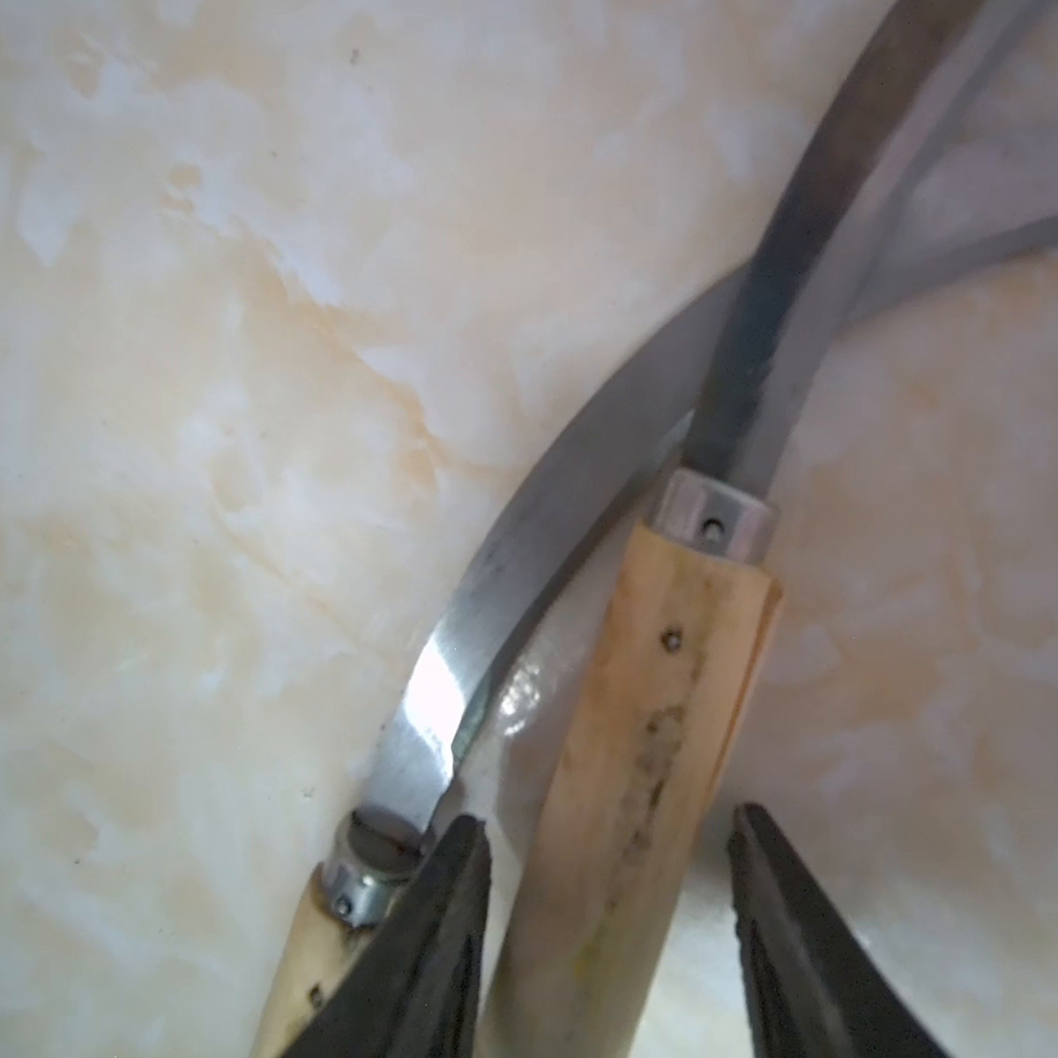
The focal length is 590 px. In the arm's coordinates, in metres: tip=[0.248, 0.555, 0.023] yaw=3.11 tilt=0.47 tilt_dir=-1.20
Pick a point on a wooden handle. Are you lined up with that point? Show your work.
Wooden handle: pixel (692, 611)
Spot straight below the gripper: (616, 852)
Error right in the picture: about 0.013 m
Error up in the picture: about 0.039 m
Picture right, in the arm's axes = (cos(yaw), sin(yaw)) = (cos(3.11), sin(3.11)) = (-1.000, 0.032)
Picture up, in the arm's axes = (-sin(yaw), cos(yaw)) = (-0.032, -1.000)
Move = error right * picture right + error up * picture up = 0.013 * (-1.000, 0.032) + 0.039 * (-0.032, -1.000) = (-0.014, -0.039) m
New position = tip + move = (0.248, 0.555) + (-0.014, -0.039) = (0.234, 0.516) m
Length of the move = sqrt((-0.014)^2 + (-0.039)^2) = 0.041 m
Lined up (within 0.02 m)? 0.041 >= 0.02, so no
